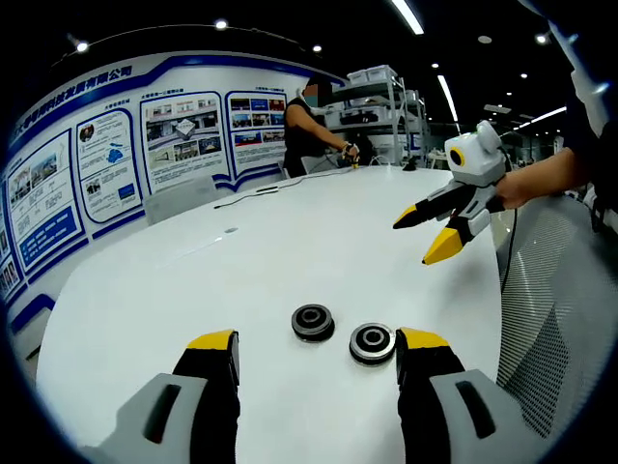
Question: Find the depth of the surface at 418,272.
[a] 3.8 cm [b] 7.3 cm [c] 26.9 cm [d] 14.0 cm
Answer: c

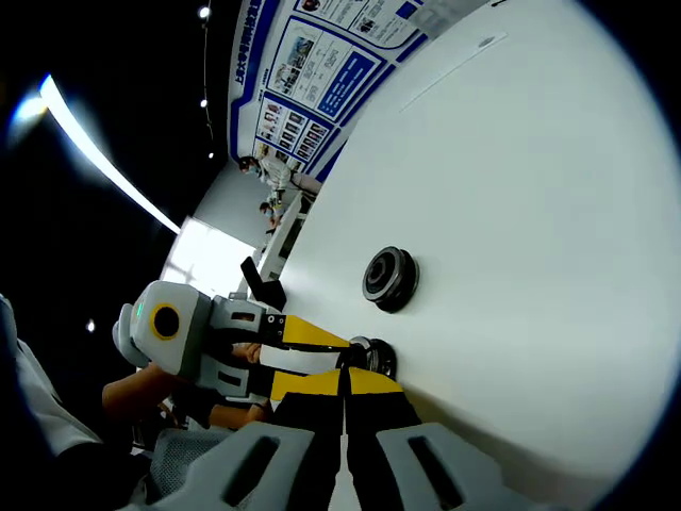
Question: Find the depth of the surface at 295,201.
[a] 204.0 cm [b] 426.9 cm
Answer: a

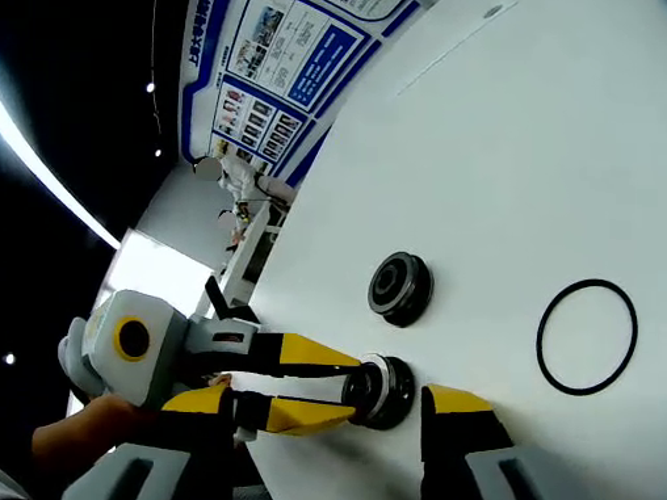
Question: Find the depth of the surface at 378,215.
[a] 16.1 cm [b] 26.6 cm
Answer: b

